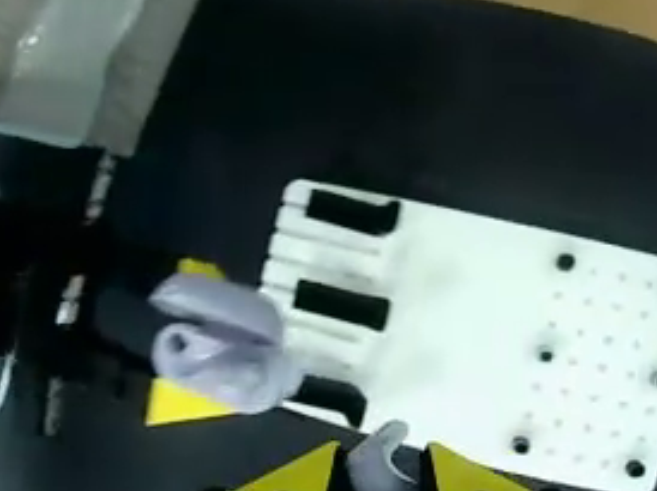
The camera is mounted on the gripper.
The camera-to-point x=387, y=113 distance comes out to 36.5 cm.
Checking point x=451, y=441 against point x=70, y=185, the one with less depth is point x=451, y=441.
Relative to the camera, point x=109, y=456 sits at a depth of 39.3 cm.
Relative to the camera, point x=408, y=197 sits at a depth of 34.8 cm.
